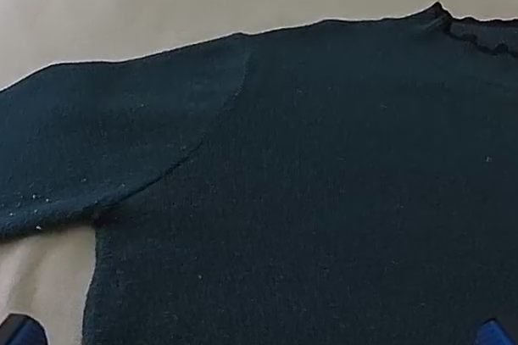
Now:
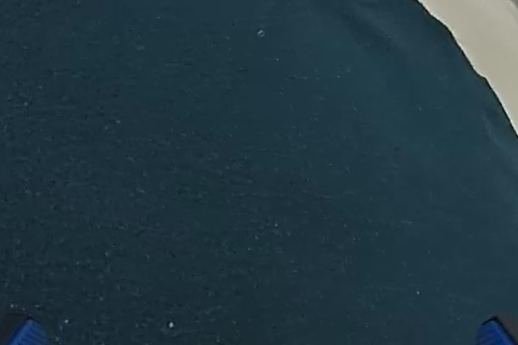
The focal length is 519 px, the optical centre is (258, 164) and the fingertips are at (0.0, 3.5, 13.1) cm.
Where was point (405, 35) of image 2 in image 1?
out of view
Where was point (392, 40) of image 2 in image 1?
out of view
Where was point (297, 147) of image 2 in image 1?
out of view
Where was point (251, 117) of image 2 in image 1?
[495, 226]
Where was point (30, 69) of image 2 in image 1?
[321, 247]
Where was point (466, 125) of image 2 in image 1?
out of view
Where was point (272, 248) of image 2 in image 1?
out of view
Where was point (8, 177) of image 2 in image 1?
[325, 319]
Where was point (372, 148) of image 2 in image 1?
out of view
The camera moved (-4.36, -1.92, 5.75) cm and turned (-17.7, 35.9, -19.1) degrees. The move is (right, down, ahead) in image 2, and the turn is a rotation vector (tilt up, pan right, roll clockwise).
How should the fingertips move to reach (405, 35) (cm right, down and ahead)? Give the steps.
In image 1: out of view, so can't triangulate
Depth: about 33.0 cm
Right of the camera: about 9.8 cm
Down from the camera: about -8.7 cm
Offset = (right, down, depth) - fingertips = (9.8, -8.7, 33.0) - (0.0, 3.5, 13.1) = (9.8, -12.2, 19.9) cm
Is that point where the fingertips would close? no
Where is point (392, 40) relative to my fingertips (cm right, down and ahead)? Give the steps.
In image 1: out of view, so can't triangulate
Depth: about 31.7 cm
Right of the camera: about 8.5 cm
Down from the camera: about -7.9 cm
Offset = (right, down, depth) - fingertips = (8.5, -7.9, 31.7) - (0.0, 3.5, 13.1) = (8.5, -11.4, 18.6) cm
Is that point where the fingertips would close? no
